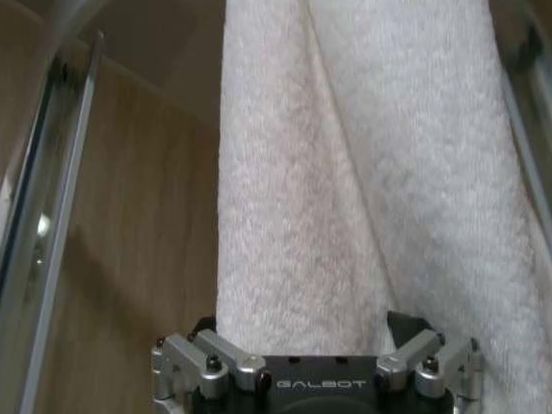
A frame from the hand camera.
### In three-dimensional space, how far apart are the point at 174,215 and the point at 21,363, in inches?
~24.0 in.

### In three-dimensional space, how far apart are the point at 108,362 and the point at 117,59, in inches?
~23.0 in.

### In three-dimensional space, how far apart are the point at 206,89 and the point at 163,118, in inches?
~5.7 in.

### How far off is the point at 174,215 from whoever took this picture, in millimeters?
~924 mm.

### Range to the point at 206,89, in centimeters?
~96.4 cm.

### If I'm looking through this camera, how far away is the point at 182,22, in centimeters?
~81.6 cm.

